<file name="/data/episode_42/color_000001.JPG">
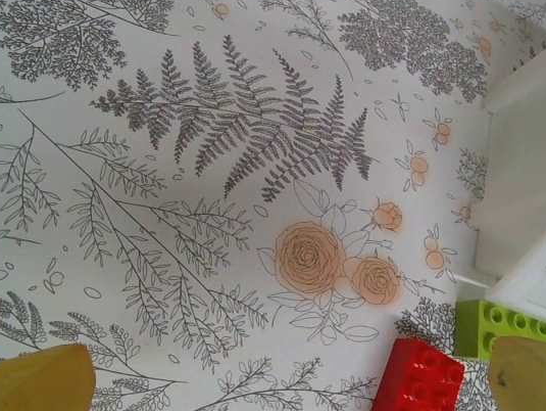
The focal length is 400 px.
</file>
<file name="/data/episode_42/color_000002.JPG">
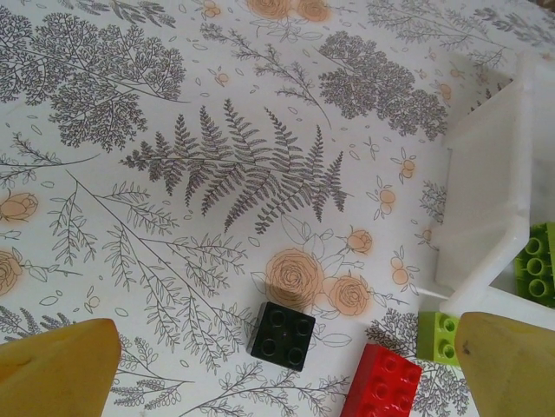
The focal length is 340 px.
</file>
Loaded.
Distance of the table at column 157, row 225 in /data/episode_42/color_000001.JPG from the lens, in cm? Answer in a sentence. Relative to the camera, the table at column 157, row 225 in /data/episode_42/color_000001.JPG sits at a depth of 19.8 centimeters.
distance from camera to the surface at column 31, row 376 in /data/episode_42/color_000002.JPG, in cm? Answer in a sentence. The z-distance from the camera to the surface at column 31, row 376 in /data/episode_42/color_000002.JPG is 6.4 centimeters.
